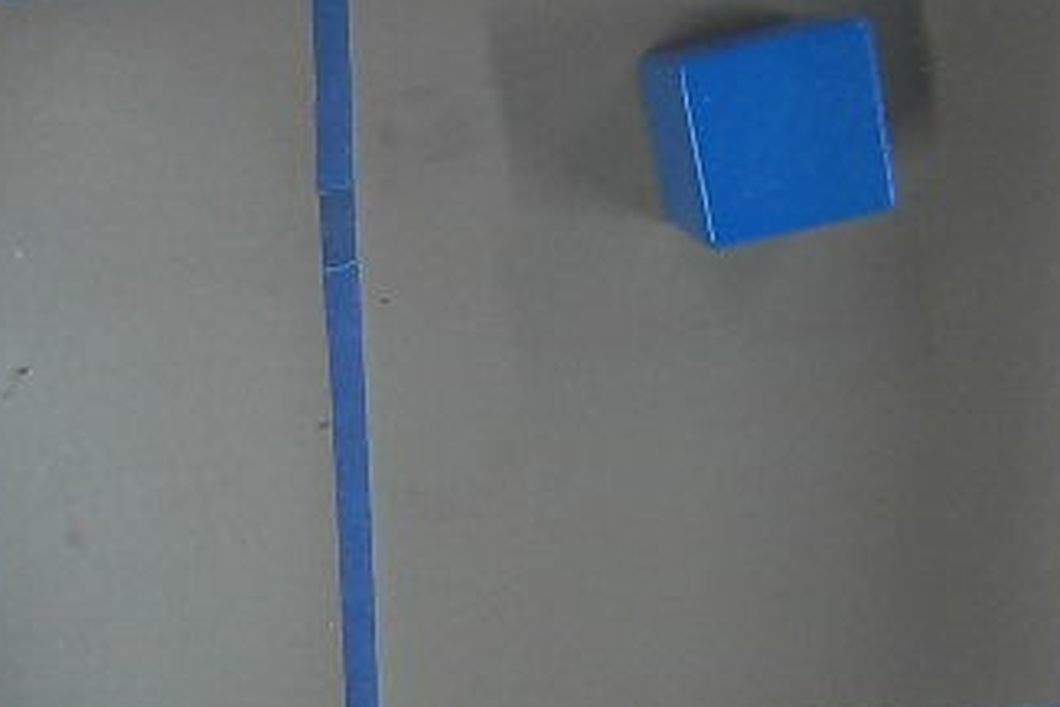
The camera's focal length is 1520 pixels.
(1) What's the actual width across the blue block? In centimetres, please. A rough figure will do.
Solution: Something like 6 centimeters.
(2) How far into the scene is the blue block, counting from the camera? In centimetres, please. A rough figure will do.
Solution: The camera is 38 centimeters from the blue block.
